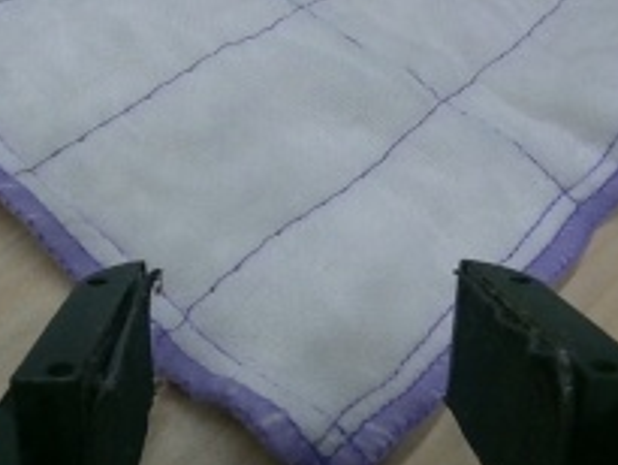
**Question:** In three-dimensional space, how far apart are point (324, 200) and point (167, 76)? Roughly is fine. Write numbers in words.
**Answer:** Five centimetres.

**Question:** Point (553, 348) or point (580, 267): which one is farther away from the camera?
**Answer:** Point (580, 267).

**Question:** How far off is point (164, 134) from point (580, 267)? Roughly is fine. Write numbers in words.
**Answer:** Nine centimetres.

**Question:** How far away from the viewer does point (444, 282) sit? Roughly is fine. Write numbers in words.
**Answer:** Fourteen centimetres.

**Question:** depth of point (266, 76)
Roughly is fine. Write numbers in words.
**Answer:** Sixteen centimetres.

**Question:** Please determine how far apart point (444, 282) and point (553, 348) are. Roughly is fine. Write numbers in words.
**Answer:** Six centimetres.

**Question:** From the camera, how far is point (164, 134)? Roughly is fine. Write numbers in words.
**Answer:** Fourteen centimetres.

